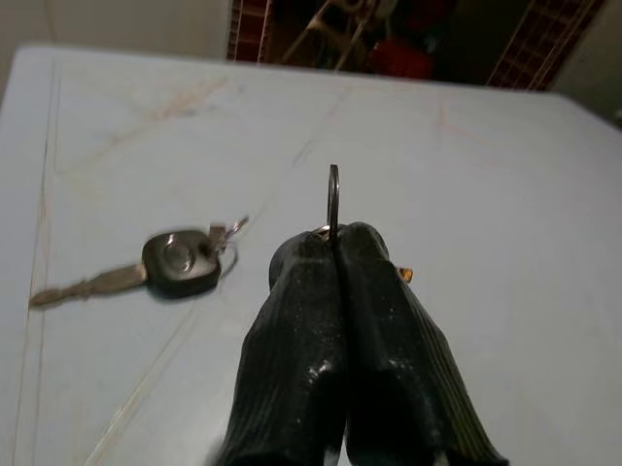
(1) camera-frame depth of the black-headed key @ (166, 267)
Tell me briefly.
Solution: The black-headed key @ (166, 267) sits about 7.0 in away.
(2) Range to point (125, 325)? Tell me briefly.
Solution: It's roughly 6.5 in from the lens.
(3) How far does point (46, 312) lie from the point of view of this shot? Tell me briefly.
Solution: Around 6.3 in.
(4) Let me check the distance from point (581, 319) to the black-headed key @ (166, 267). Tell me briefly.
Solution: Best guess: 9.7 in.
